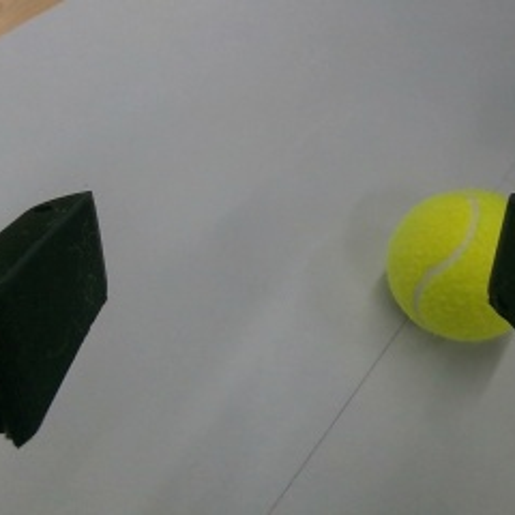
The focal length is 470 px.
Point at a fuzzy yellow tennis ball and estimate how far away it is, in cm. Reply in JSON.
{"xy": [443, 243], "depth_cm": 18.3}
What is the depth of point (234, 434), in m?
0.20
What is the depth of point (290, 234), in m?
0.24
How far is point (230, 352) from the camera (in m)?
0.21
